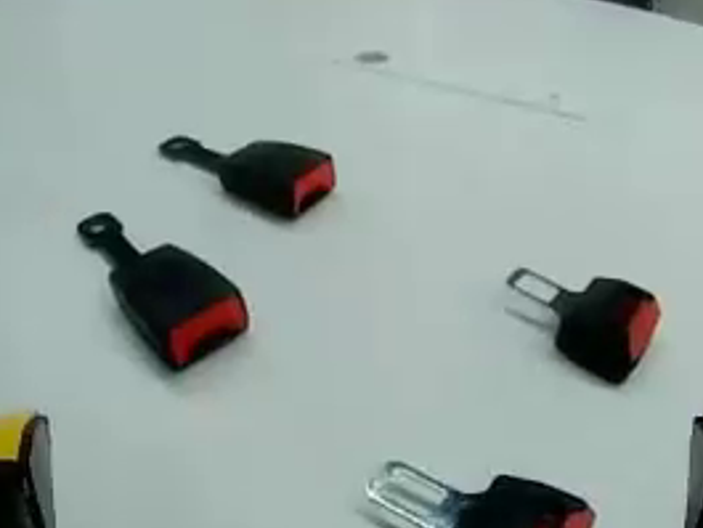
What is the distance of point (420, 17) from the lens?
80.1cm

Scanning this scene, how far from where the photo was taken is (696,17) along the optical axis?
2.310 meters

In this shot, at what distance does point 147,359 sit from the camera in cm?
27.8

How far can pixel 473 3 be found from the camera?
2.915 ft

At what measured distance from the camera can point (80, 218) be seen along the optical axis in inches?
14.63

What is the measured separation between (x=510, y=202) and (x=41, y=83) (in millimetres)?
559

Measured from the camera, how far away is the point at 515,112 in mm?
525

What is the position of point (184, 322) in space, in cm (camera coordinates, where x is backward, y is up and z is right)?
(-26.2, -2.9, -8.0)

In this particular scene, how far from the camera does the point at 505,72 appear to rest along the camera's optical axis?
0.612m

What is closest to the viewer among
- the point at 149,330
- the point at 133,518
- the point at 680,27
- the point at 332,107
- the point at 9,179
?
the point at 133,518

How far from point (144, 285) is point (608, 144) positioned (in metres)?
0.413

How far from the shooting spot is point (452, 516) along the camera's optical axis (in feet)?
0.687

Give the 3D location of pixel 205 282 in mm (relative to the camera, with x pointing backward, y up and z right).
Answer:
(-280, -10, -74)

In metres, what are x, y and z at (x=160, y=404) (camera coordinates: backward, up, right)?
(-0.256, -0.070, -0.091)

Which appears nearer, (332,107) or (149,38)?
(332,107)

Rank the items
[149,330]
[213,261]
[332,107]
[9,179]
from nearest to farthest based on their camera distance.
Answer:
[149,330] → [213,261] → [9,179] → [332,107]

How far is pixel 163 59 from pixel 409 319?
0.515 metres

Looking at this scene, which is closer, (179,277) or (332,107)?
(179,277)

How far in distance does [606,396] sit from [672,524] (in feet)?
0.257

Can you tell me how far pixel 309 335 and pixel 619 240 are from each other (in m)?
0.224

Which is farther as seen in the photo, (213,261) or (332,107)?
(332,107)

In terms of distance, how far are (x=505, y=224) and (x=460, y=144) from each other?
118mm

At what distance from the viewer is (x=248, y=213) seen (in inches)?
15.04
